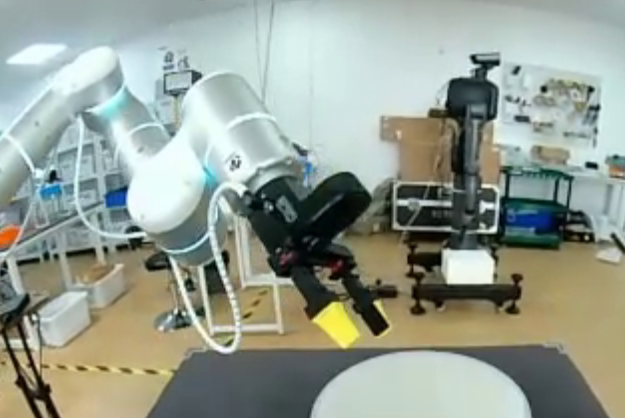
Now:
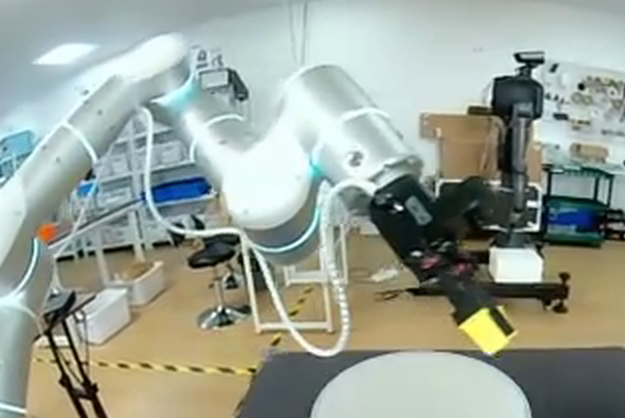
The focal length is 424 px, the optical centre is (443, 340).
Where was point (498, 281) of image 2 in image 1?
[449, 282]
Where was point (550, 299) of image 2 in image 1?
[502, 300]
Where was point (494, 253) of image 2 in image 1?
[446, 254]
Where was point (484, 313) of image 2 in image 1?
[335, 307]
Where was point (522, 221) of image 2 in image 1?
[474, 222]
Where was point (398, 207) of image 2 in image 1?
[269, 206]
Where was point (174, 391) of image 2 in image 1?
[127, 392]
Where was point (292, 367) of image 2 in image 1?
[209, 364]
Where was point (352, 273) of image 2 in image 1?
hidden
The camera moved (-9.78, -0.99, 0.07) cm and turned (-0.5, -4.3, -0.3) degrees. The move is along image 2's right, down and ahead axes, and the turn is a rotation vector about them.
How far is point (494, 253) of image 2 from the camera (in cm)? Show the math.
Same point in image 1: (446, 254)
Lens distortion: small
Without the rotation = (446, 254) rotated by (0.5, 4.3, 0.3) degrees = (478, 250)
Shift in x = 478 - 494 = -16 px
Pixels from centre = 478 - 443 = 35 px
Depth = (focal length × move right - pixels from centre × move ahead) / shift = (424 × (-9.78) - 35 × 0.07) / (-16) = (-4146.72 - 2.45) / (-16) = -4149.17 / (-16) = 259.3 cm
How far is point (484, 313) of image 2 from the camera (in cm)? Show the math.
Same point in image 1: (335, 307)
Lens distortion: small
Without the rotation = (335, 307) rotated by (0.5, 4.3, 0.3) degrees = (368, 303)
Shift in x = 368 - 484 = -116 px
Pixels from centre = 368 - 443 = -75 px
Depth = (focal length × move right - pixels from centre × move ahead) / shift = (424 × (-9.78) - (-75) × 0.07) / (-116) = (-4146.72 - (-5.25)) / (-116) = -4141.47 / (-116) = 35.7 cm
